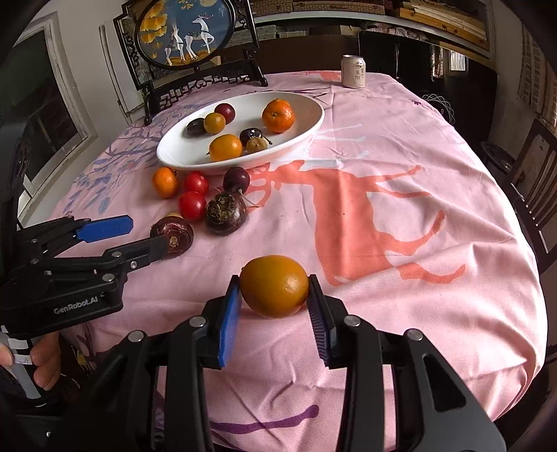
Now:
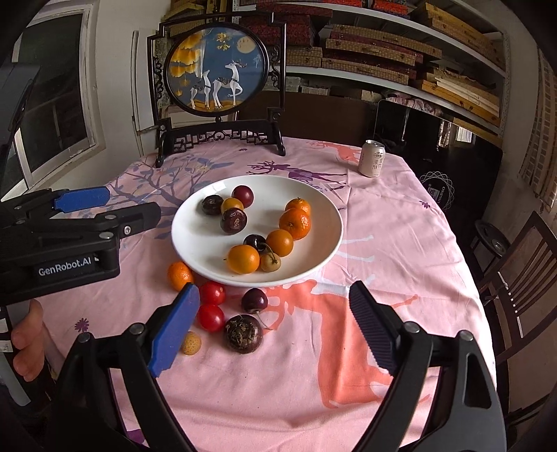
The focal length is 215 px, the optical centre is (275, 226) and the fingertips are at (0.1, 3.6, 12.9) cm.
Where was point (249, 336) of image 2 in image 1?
[228, 207]
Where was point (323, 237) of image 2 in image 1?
[305, 120]
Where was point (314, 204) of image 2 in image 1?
[295, 104]
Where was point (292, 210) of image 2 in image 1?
[273, 103]
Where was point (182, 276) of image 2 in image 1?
[166, 177]
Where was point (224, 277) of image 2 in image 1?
[205, 165]
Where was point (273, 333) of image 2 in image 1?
[260, 210]
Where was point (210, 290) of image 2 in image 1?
[191, 179]
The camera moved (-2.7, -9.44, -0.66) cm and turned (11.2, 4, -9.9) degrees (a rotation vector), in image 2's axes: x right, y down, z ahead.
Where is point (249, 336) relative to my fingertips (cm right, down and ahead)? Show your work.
In image 1: (228, 207)
Lens distortion: too large to triangulate
Estimated depth ≈ 18.6 cm
Right of the camera ≈ -2.5 cm
Down from the camera ≈ 10.5 cm
Offset = (right, down, depth) - fingertips = (-2.5, 10.5, 18.6) - (0.1, 3.6, 12.9) = (-2.6, 6.9, 5.7) cm
Between the fingers? no
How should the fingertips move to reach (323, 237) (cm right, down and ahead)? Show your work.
In image 1: (305, 120)
Lens distortion: too large to triangulate
Estimated depth ≈ 30.8 cm
Right of the camera = (x - centre x) * depth / focal length = (323 - 275) * 30.8 / 215 = 6.9 cm
Down from the camera = (y - centre y) * depth / focal length = (237 - 226) * 30.8 / 215 = 1.6 cm
Offset = (right, down, depth) - fingertips = (6.9, 1.6, 30.8) - (0.1, 3.6, 12.9) = (6.8, -2.0, 17.9) cm
Between the fingers? no
